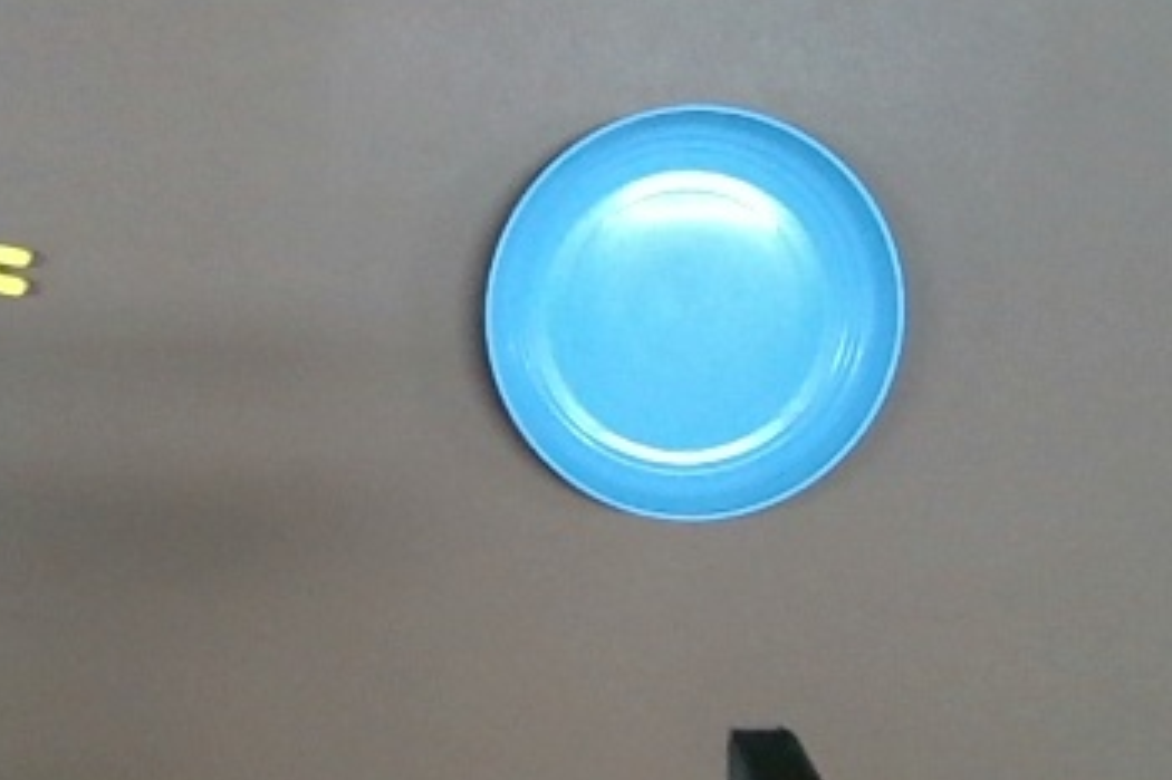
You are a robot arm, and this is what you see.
- In the real world, how wide is the blue plate?
- About 19.6 cm
